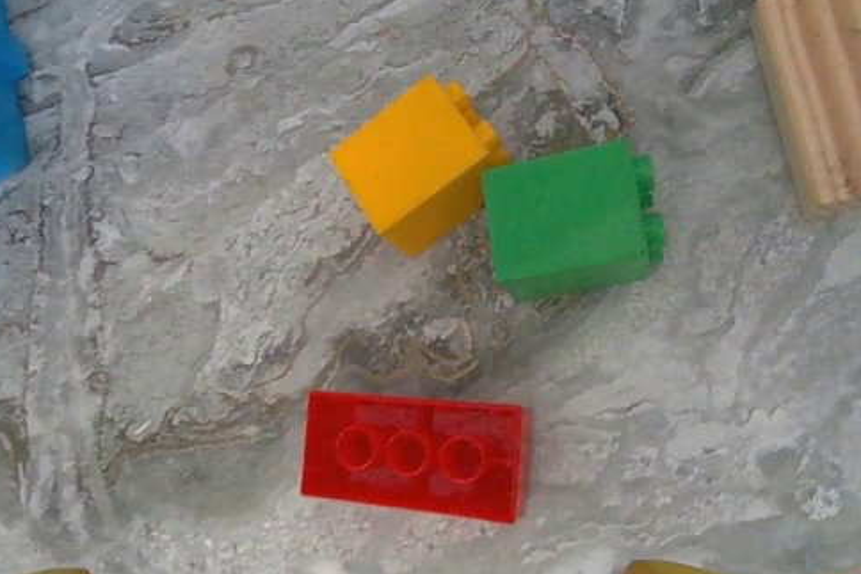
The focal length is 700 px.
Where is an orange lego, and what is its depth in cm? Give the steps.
Position in the image: (417, 159)
Edges: (363, 213), (481, 119)
Span in the image = √((481 - 363)² + (213 - 119)²) = 151 px
True span ≈ 4.4 cm
Depth = focal length · true span / span in the image = 700 · 4.4 / 151 = 20.4 cm
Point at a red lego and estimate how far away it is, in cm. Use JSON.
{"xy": [417, 455], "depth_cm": 20.5}
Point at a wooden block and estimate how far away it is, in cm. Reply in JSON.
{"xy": [840, 79], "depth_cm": 17.5}
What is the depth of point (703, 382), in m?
0.19
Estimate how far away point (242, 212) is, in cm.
25.6
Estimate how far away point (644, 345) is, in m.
0.20
